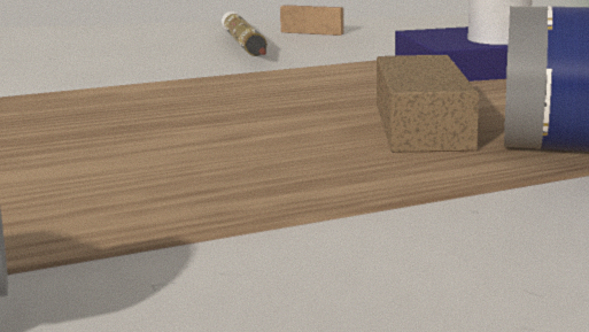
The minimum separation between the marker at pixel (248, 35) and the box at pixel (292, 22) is 28 millimeters.
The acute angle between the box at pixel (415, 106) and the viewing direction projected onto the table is 2°.
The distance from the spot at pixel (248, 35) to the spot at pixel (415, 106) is 244 millimeters.
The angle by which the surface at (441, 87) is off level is 2°.
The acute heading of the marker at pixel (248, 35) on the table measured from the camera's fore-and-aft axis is 12°.
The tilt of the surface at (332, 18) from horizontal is 90°.
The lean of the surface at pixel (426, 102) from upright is 0°.
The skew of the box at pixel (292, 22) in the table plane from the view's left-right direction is 23°.
